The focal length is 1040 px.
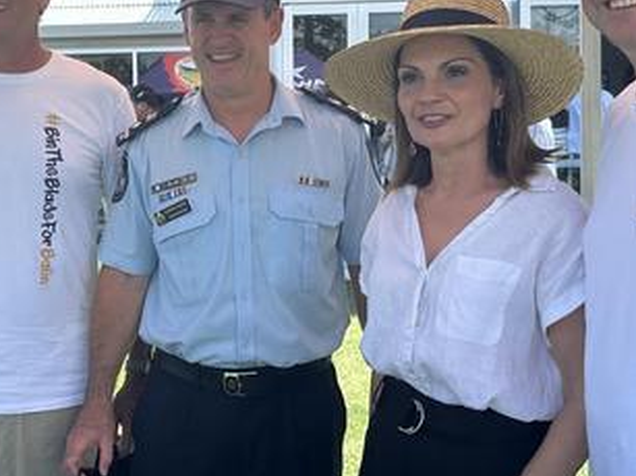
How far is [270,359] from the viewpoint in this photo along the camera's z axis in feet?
7.99

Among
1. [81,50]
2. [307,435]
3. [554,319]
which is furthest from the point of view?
[81,50]

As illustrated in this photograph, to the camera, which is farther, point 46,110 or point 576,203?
point 46,110

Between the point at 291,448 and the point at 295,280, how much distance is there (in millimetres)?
390

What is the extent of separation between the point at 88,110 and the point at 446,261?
1.10m

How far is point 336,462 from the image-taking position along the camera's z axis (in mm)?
2530

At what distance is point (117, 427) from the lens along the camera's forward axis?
2628mm

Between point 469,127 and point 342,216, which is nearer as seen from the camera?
point 469,127

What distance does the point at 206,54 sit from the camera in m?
2.49

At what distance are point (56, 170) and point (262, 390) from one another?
743 mm

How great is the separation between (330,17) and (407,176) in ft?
26.4

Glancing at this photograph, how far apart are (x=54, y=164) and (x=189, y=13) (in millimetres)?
501

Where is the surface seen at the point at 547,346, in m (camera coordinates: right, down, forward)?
(0.44, 0.21, 2.06)

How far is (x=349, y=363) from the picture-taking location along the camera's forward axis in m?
6.93

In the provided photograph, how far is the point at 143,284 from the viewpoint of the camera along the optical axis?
259 centimetres

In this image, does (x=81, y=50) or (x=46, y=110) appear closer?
(x=46, y=110)

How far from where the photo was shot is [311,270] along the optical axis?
8.21ft

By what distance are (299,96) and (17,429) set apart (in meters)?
1.09

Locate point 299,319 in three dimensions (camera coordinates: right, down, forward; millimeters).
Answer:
(-45, 193, 2476)

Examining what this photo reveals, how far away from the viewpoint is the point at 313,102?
264cm

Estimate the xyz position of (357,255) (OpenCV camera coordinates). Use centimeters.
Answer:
(10, 4, 265)

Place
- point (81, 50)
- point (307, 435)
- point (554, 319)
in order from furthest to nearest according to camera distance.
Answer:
point (81, 50), point (307, 435), point (554, 319)

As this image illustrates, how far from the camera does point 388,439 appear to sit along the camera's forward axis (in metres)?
2.14
